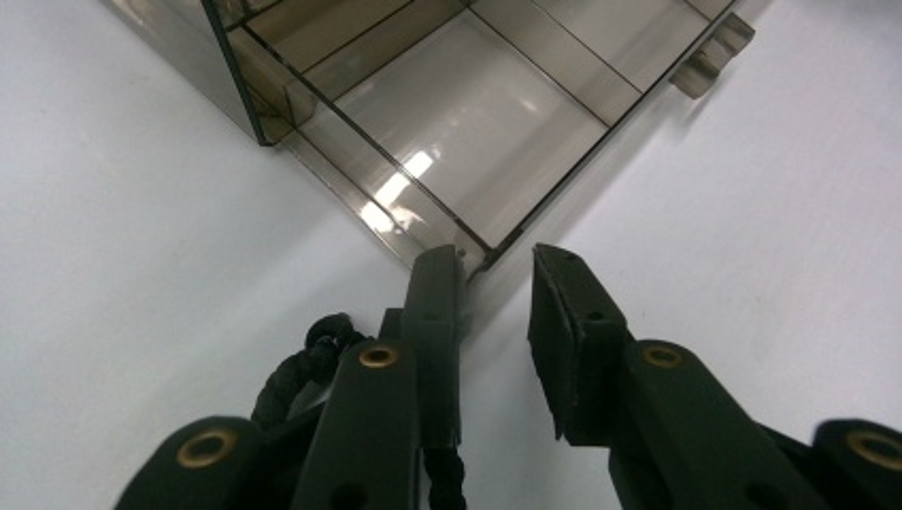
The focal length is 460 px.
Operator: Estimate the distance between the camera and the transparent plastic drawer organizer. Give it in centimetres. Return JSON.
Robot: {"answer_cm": 13.9}
